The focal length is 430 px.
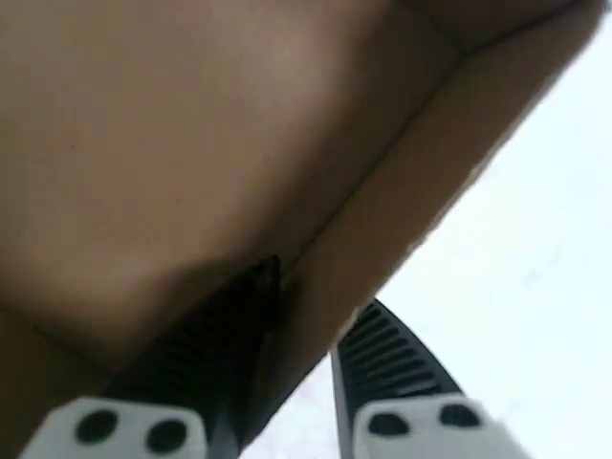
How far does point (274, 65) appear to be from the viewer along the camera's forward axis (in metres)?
0.137

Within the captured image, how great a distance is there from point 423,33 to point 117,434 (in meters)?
0.136

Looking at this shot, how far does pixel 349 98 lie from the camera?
14.2 cm

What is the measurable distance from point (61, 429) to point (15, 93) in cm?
10.6

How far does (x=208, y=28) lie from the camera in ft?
0.434

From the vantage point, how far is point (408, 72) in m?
0.141

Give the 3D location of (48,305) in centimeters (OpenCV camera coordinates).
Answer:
(-8.8, 2.5, 14.3)

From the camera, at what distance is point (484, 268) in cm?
16.3

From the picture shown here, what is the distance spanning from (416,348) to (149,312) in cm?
9.7

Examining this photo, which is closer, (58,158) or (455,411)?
(455,411)

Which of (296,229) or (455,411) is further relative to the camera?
(296,229)

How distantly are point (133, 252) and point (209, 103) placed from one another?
0.183 feet

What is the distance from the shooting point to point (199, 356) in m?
0.094

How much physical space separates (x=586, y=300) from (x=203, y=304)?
0.150 m

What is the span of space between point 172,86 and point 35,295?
0.082 m

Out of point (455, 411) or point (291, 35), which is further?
point (291, 35)

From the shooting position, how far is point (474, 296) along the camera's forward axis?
16.5 cm

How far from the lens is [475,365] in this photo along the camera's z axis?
171 mm

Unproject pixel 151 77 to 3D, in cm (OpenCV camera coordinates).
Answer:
(-5.0, -4.7, 13.3)

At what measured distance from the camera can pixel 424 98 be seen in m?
0.144

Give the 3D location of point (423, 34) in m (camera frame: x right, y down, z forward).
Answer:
(0.035, -0.063, 0.139)
